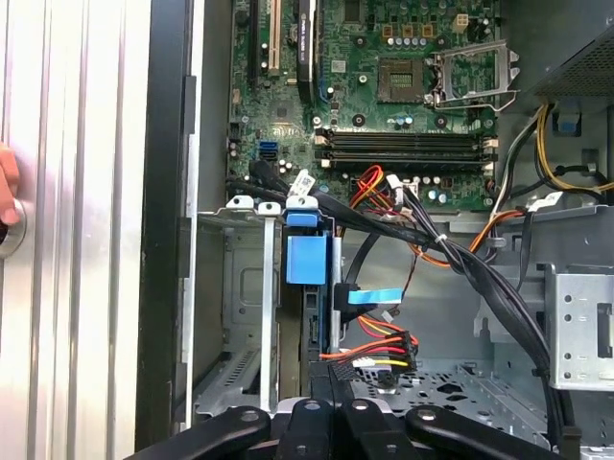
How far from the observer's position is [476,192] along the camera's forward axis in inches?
13.57

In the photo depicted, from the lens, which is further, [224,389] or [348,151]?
[348,151]

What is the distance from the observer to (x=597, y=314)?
197mm

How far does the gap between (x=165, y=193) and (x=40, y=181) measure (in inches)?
10.64

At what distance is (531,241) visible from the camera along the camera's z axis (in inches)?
10.98

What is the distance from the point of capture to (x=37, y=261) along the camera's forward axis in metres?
0.38

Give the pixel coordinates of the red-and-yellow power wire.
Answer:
(378, 348)

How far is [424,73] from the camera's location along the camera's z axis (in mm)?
349

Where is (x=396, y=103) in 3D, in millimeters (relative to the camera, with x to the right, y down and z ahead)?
(85, -121, 349)

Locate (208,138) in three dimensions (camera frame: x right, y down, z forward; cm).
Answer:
(-7.3, -7.3, 29.0)

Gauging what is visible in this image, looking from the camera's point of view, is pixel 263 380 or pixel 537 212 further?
pixel 537 212

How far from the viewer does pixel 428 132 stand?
348 mm

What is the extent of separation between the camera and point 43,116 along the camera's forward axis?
38.2cm

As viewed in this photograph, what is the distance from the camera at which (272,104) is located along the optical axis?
354 millimetres

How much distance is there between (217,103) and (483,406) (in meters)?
0.31

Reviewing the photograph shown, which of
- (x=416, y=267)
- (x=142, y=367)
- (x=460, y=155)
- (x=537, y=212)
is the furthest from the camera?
(x=416, y=267)

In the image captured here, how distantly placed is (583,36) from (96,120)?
413 mm

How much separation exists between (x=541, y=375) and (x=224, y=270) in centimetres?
26.3
